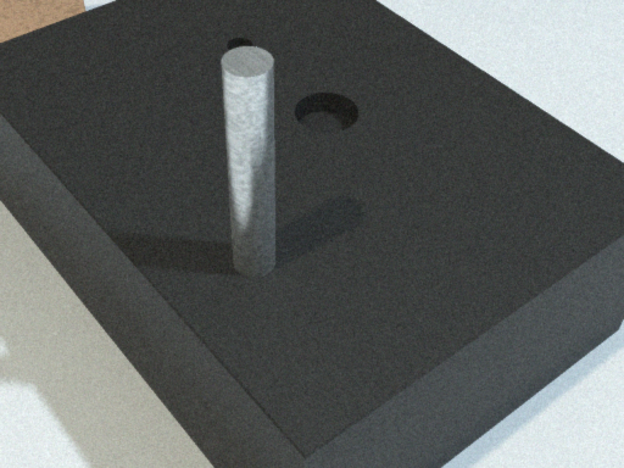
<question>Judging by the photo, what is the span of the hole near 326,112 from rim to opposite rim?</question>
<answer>Approx. 1.9 centimetres</answer>
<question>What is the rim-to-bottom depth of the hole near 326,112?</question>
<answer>Approx. 0.7 centimetres</answer>
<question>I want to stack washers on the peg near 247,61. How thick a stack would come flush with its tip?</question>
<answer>Approx. 5.9 centimetres</answer>
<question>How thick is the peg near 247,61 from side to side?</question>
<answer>Approx. 1.0 centimetres</answer>
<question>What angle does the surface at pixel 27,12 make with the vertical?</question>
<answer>Approx. 90°</answer>
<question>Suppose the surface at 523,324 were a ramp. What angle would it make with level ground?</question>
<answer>Approx. 90°</answer>
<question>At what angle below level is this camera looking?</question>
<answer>Approx. 46°</answer>
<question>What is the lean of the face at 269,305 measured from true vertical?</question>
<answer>Approx. 90°</answer>
